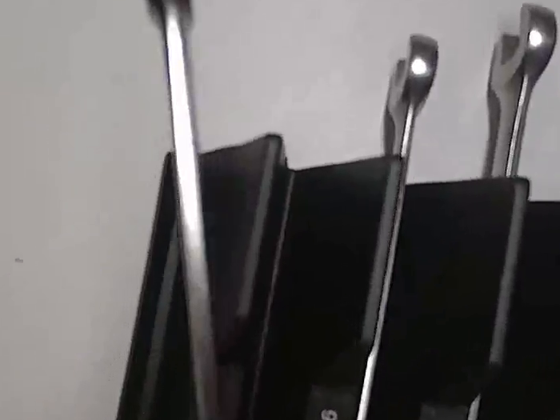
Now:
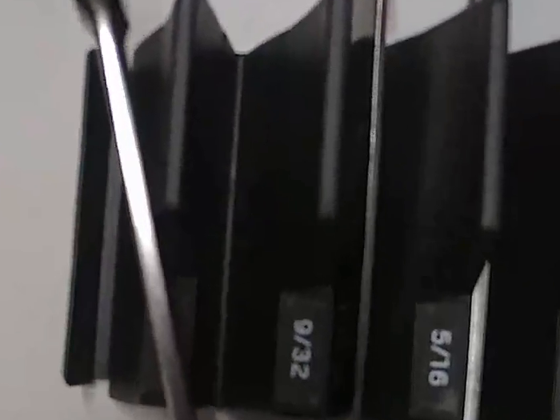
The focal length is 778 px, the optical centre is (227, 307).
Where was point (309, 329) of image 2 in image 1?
[333, 418]
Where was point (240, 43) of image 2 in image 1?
[293, 163]
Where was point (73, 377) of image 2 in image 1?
out of view
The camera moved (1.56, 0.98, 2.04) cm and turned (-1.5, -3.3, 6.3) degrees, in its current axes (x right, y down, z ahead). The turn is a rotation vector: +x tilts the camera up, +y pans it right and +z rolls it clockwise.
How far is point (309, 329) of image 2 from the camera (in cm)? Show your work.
In image 1: (333, 418)
Lens distortion: small
Corrected for the turn = (333, 418) rotated by (1.5, 3.3, -6.3) degrees = (389, 383)
Parallax in x = 389 − 309 = 80 px
Pixels from centre = 389 − 227 = 162 px
Depth = (focal length × move right − pixels from centre × move ahead) ÷ parallax = (778 × 1.56 − 162 × 2.04) ÷ 80 = (1213.68 − 330.48) ÷ 80 = 883.2 ÷ 80 = 11.0 cm
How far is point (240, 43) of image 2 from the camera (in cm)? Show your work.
In image 1: (293, 163)
Lens distortion: small
Corrected for the turn = (293, 163) rotated by (1.5, 3.3, -6.3) degrees = (321, 132)
Parallax in y = 132 − 43 = 89 px
Pixels from centre = 132 − 307 = -175 px
Depth = (focal length × move down − pixels from centre × move ahead) ÷ parallax = (778 × 0.98 − (-175) × 2.04) ÷ 89 = (762.44 − (-357)) ÷ 89 = 1119.44 ÷ 89 = 12.6 cm
